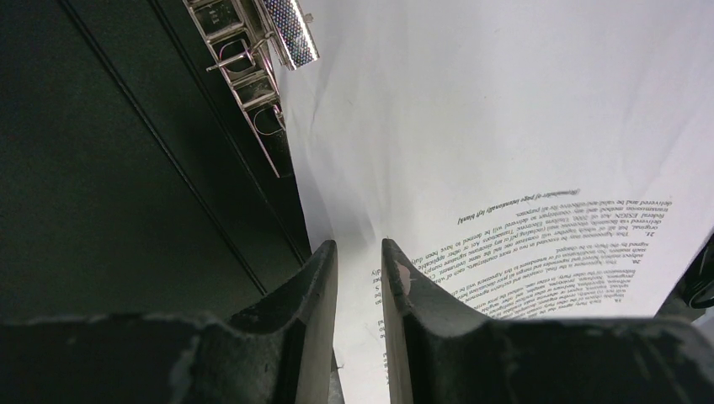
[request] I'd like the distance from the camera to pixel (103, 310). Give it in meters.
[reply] 0.130 meters
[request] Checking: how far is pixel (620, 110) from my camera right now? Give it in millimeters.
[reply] 188 millimeters
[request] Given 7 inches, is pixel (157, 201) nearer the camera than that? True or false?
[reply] true
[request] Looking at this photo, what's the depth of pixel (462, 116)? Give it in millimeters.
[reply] 154 millimeters
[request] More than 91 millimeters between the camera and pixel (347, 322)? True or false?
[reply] true
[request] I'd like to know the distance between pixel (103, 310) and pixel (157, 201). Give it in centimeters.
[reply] 4.7 centimeters
